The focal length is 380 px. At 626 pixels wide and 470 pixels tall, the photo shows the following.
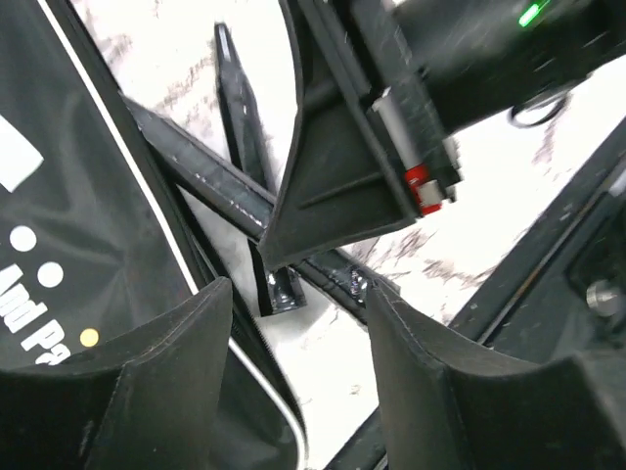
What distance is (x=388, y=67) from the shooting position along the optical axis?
127 millimetres

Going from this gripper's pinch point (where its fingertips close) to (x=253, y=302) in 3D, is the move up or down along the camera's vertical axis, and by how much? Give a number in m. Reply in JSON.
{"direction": "down", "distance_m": 0.022}

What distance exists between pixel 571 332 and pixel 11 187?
0.414m

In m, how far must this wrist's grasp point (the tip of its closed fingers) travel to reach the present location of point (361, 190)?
0.051

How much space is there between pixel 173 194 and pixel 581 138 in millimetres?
368

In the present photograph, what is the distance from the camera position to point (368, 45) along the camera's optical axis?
0.417 ft

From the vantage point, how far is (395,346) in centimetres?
9.6

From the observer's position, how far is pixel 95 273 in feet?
0.752

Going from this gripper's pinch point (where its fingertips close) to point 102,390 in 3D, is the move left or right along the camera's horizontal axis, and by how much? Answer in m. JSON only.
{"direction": "left", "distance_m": 0.026}

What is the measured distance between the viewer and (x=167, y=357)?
84 mm

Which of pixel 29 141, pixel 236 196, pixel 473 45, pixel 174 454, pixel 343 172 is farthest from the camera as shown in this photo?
pixel 29 141

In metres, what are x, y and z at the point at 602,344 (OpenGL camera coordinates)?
(0.238, -0.087, -0.314)

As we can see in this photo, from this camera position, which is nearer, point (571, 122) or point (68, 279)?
point (68, 279)

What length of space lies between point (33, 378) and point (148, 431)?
37 mm

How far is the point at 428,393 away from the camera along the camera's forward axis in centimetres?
6.8

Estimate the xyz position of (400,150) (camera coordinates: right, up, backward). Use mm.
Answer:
(32, 33, -142)

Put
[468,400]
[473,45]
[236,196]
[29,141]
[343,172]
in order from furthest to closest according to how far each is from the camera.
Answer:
[29,141] → [236,196] → [343,172] → [473,45] → [468,400]

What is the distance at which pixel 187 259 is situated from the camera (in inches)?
9.48

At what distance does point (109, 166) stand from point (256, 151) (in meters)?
0.092

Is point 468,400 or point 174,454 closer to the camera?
point 468,400

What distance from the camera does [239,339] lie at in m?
0.239

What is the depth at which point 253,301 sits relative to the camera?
251 mm

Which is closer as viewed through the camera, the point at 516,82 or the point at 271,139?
the point at 516,82

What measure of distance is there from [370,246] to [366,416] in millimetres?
117

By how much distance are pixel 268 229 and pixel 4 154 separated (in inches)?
6.81

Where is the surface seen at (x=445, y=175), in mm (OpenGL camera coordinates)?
(47, 23, -139)

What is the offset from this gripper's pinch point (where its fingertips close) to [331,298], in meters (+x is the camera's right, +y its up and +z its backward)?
(0.015, -0.012, -0.054)
